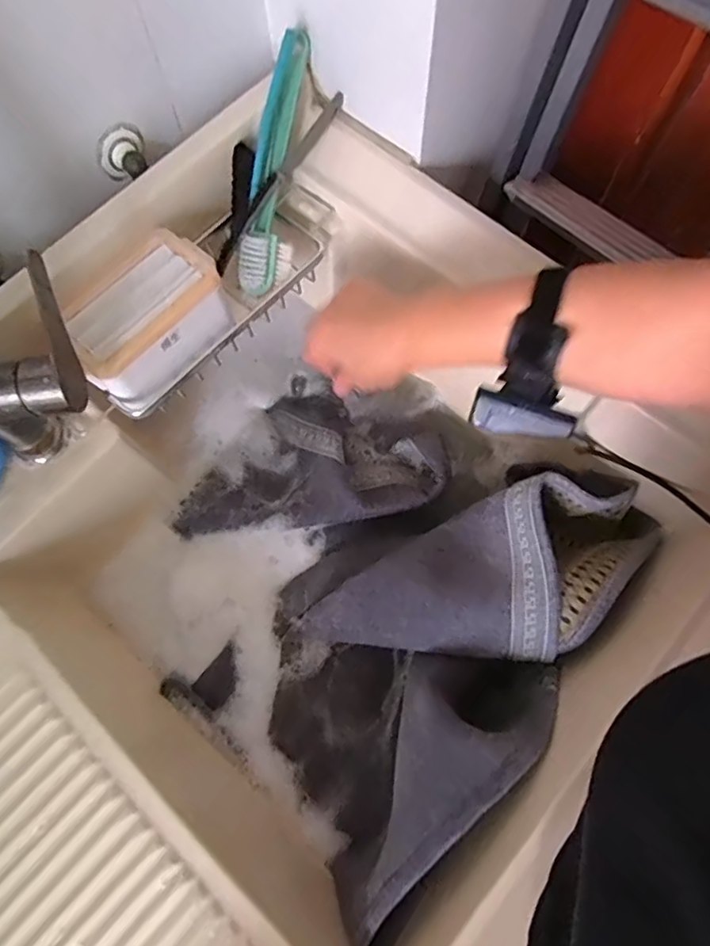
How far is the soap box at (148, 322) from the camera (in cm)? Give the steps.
Endpoints: (88, 381), (213, 259)
True size ≈ 14.3 cm
Apparent size = sqrt((213 - 88)^2 + (381 - 259)^2) = 175 px
Focal length ≈ 570 px
Distance = focal length * true size / apparent size = 570 * 14.3 / 175 = 46.6 cm
